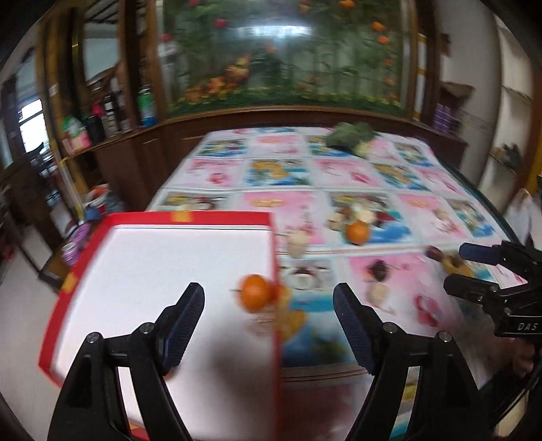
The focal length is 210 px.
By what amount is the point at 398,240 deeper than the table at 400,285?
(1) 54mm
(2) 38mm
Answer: 1
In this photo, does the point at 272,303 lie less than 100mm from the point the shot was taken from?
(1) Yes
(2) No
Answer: 2
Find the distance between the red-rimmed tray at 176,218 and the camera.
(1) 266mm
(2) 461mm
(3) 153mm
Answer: 1
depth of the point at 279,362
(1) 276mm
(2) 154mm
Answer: 2
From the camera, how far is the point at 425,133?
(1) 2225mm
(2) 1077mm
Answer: 2
